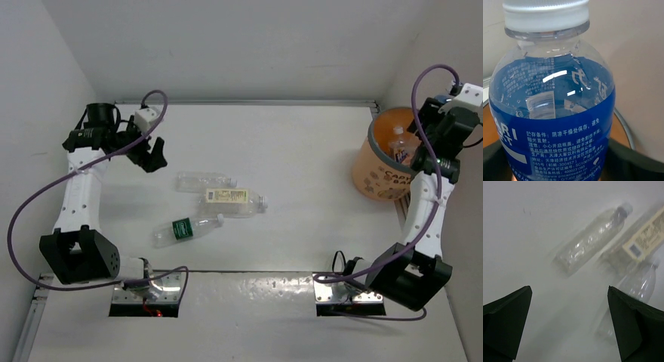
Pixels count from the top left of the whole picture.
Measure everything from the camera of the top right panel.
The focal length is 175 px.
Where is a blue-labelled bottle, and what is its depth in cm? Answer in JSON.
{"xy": [552, 119], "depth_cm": 7.7}
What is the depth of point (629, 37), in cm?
20.2
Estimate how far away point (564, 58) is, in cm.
8.8
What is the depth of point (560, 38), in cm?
8.3
